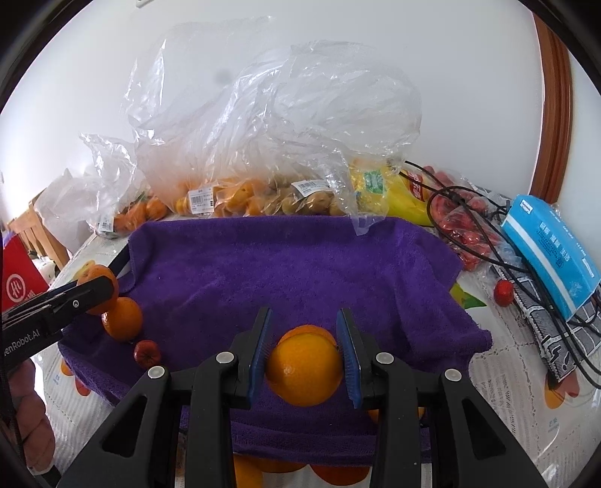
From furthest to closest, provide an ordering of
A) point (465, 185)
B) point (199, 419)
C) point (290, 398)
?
point (465, 185) > point (290, 398) > point (199, 419)

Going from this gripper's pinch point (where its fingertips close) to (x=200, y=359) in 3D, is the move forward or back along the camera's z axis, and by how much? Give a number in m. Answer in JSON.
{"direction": "forward", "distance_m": 0.024}

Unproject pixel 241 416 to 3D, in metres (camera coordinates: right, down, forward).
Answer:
(-0.042, 0.106, 0.121)

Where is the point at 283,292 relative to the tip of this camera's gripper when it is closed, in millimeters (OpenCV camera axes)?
(-20, -4, 75)

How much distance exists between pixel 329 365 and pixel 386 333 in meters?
0.095

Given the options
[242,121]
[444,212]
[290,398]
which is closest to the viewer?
[290,398]

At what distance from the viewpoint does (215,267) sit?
234mm

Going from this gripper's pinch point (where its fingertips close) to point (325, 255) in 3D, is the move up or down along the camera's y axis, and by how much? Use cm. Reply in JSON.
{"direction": "up", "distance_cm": 3.7}

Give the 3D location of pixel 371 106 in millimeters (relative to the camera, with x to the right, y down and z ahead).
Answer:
(58, -131, 167)

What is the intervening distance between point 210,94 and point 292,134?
0.314ft

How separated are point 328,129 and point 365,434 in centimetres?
26.0

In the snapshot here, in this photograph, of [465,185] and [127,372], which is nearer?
[127,372]

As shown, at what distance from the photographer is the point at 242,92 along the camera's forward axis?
0.175m

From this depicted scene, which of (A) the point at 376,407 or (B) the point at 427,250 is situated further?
(B) the point at 427,250

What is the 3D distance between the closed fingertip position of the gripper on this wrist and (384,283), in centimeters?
10.3

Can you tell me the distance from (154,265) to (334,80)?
0.278 metres

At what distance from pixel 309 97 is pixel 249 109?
0.062 m

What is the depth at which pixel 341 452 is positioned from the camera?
0.079 meters

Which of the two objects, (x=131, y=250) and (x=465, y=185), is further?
(x=465, y=185)

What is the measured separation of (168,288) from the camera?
0.212m

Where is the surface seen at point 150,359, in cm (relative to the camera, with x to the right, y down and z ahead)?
(-11.9, 8.0, 13.6)

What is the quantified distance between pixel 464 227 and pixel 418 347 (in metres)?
0.167

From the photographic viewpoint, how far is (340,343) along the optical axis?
102 millimetres

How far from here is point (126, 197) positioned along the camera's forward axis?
206 mm

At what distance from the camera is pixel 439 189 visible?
258 mm

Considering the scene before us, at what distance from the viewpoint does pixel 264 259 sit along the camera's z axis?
239 mm

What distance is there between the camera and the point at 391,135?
0.181 metres
